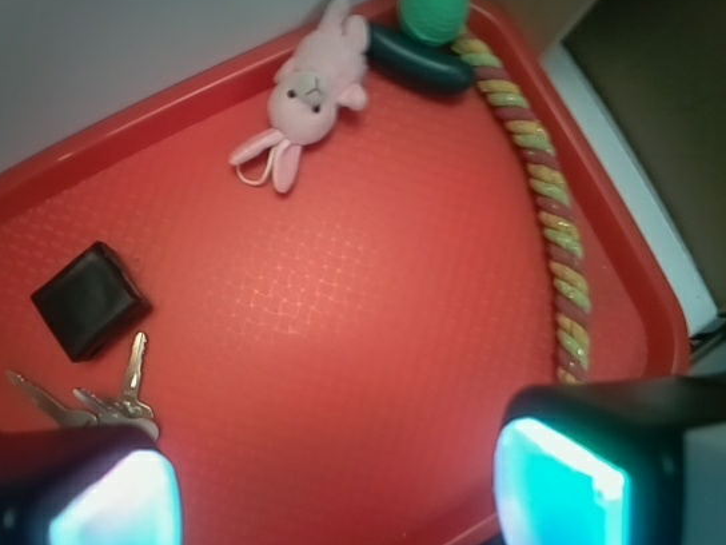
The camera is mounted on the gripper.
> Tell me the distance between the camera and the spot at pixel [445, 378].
25.4 cm
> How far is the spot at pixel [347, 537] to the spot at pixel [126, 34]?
28.6 cm
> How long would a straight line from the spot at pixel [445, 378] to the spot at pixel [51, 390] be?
22.1 cm
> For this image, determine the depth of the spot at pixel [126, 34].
20.6 cm
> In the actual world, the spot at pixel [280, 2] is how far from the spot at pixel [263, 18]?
1.3 cm
